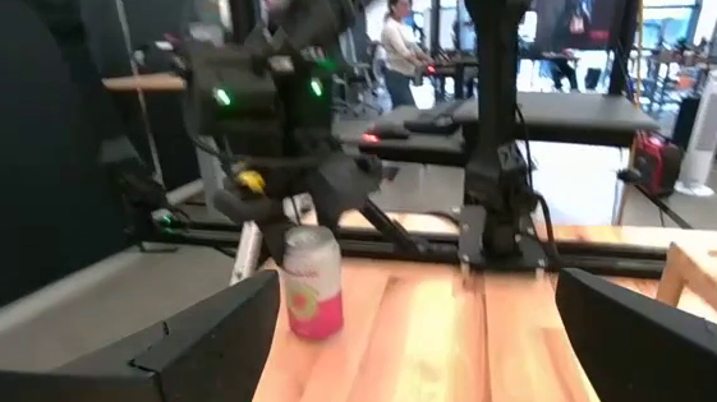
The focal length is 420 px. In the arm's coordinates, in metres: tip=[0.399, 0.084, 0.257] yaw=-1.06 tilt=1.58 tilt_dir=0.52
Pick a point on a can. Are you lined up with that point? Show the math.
Can: pixel (312, 263)
Where the gripper would land, going straight down: below the image
Offset right in the image ~ -0.088 m
Offset up in the image ~ 0.295 m
Image right, in the arm's axes = (cos(yaw), sin(yaw)) = (cos(-1.06), sin(-1.06)) = (0.489, -0.872)
Image up, in the arm's axes = (-sin(yaw), cos(yaw)) = (0.872, 0.489)
Move = offset right * image right + offset up * image up = -0.088 * (0.489, -0.872) + 0.295 * (0.872, 0.489) = (0.214, 0.221) m
Target = tip + move = (0.399, 0.084) + (0.214, 0.221) = (0.613, 0.305) m
Length of the move = sqrt(0.214**2 + 0.221**2) = 0.308 m
Lined up (within 0.02 m)? 0.308 >= 0.02, so no
